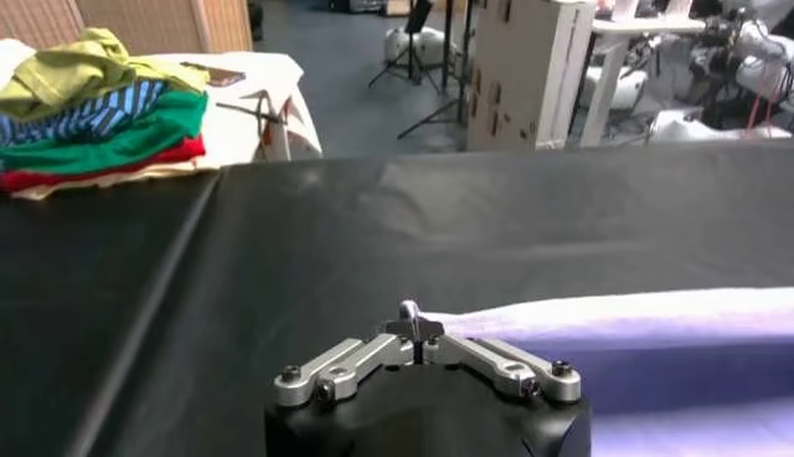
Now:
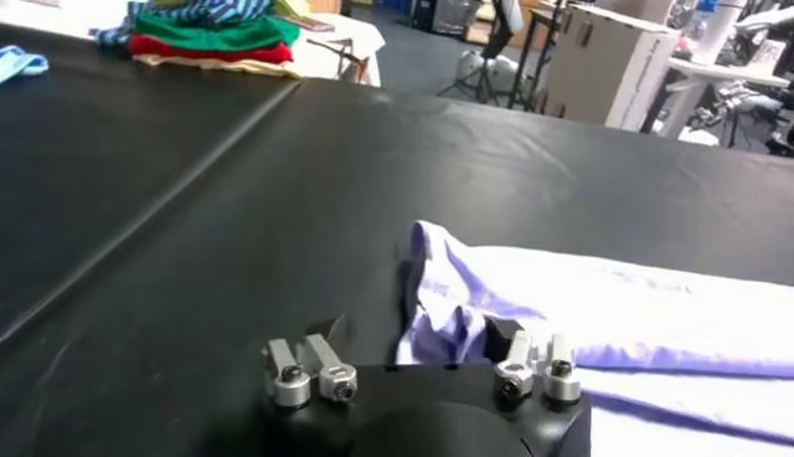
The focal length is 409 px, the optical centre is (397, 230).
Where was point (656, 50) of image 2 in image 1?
[578, 19]
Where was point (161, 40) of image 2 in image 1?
[41, 171]
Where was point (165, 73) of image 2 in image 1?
[58, 210]
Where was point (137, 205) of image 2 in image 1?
out of view
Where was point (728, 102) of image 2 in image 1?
[651, 42]
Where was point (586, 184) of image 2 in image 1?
[546, 250]
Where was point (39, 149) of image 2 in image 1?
out of view
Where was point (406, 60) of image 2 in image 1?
[330, 51]
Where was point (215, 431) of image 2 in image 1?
out of view
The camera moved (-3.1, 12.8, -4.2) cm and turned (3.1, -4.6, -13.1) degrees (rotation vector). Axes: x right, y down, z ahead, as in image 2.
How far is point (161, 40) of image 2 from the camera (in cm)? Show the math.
In image 1: (41, 171)
Lens distortion: small
With the camera's turn undone = (41, 171) rotated by (-3.1, 4.6, 13.1) degrees = (116, 126)
Parallax in y = 126 − 40 = 86 px
Pixels from centre = 126 − 230 = -104 px
Depth = (focal length × move down − pixels from centre × move ahead) ÷ parallax = (409 × 12.8 − (-104) × (-4.2)) ÷ 86 = (5235.2 − 436.8) ÷ 86 = 4798.4 ÷ 86 = 55.8 cm
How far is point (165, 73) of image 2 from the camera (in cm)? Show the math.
In image 1: (58, 210)
Lens distortion: small
With the camera's turn undone = (58, 210) rotated by (-3.1, 4.6, 13.1) degrees = (121, 165)
Parallax in y = 165 − 73 = 92 px
Pixels from centre = 165 − 230 = -65 px
Depth = (focal length × move down − pixels from centre × move ahead) ÷ parallax = (409 × 12.8 − (-65) × (-4.2)) ÷ 92 = (5235.2 − 273) ÷ 92 = 4962.2 ÷ 92 = 53.9 cm
